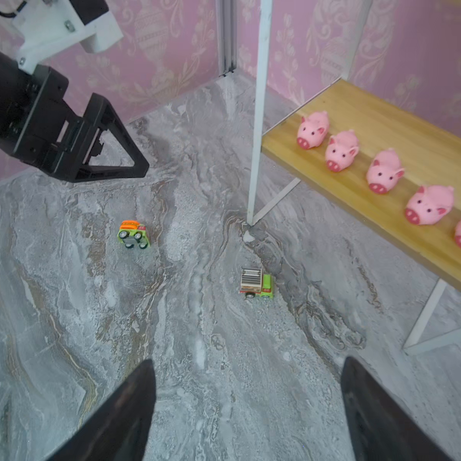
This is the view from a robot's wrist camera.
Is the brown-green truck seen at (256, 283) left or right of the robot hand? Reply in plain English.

Right, judging by the image.

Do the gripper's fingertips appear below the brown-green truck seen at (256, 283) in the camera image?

Yes.

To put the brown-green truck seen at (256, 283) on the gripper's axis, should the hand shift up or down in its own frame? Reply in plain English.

Move down.

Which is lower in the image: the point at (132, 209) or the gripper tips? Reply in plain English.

The gripper tips are lower in the image.

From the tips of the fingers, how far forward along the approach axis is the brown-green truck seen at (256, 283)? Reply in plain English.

About 8.8 inches.

